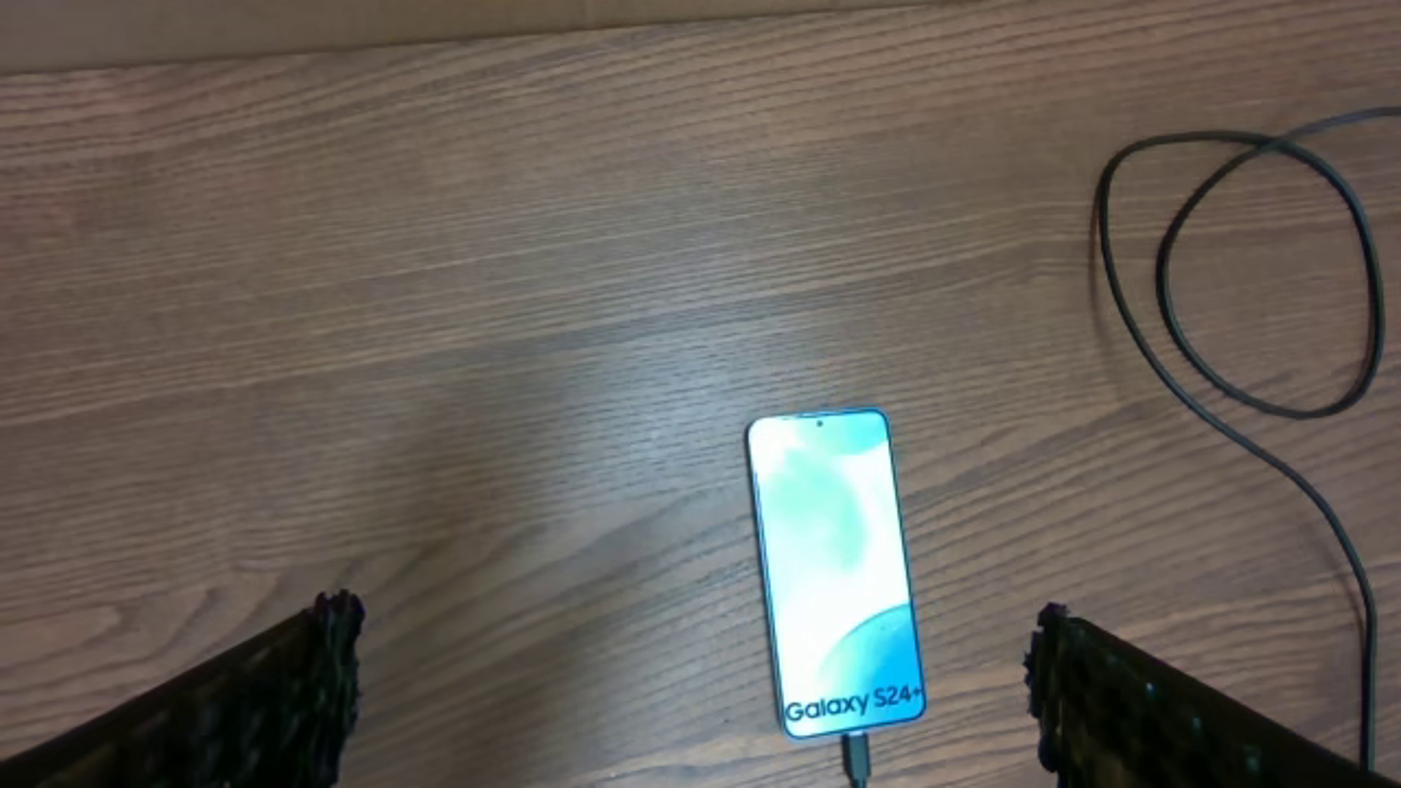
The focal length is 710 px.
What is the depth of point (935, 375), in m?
0.388
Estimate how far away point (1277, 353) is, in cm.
42.6
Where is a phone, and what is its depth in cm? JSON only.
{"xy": [848, 670], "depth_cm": 35.1}
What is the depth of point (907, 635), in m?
0.358
